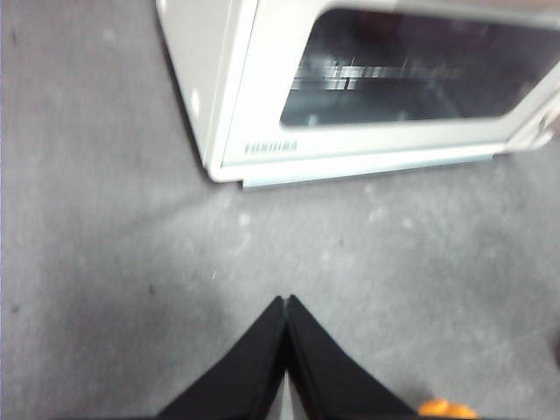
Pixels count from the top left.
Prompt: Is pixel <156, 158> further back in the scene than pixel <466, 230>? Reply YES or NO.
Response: NO

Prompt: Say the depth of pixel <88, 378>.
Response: Approx. 21.7 cm

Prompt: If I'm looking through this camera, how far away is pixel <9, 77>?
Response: Approx. 31.8 cm

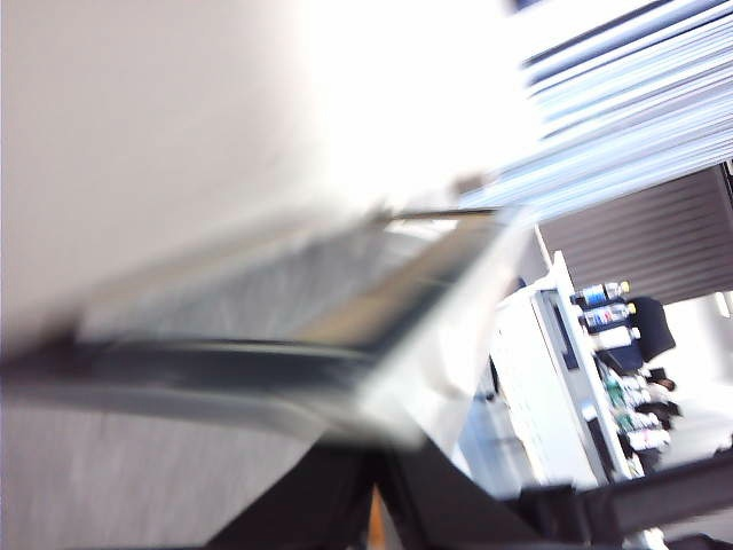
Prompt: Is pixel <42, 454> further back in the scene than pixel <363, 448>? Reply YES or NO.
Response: YES

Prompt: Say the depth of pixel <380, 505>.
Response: Approx. 9.3 cm

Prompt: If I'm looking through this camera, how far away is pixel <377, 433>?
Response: Approx. 9.7 cm

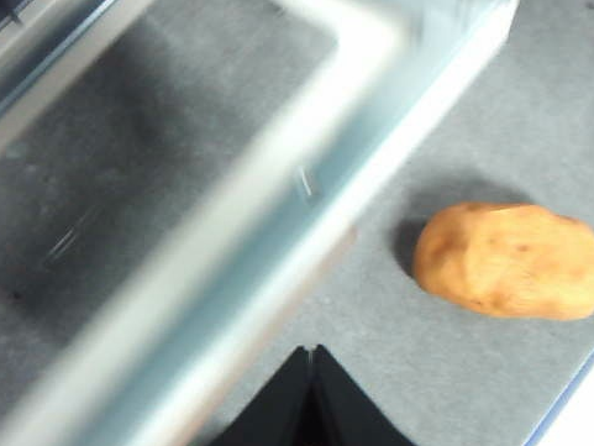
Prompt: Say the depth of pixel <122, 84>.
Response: Approx. 28.6 cm

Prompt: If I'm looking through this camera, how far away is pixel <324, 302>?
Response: Approx. 29.6 cm

